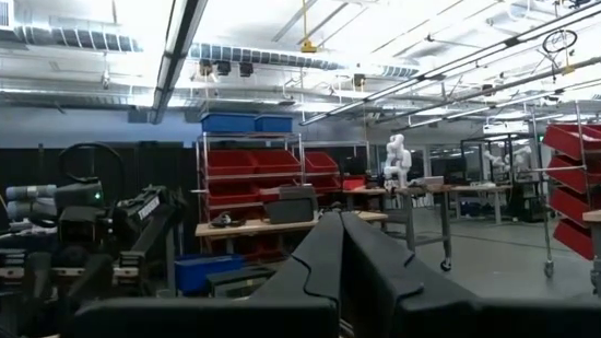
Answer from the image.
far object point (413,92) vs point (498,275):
point (413,92)
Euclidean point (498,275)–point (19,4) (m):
5.03
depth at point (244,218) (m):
3.42
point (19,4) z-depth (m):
3.01
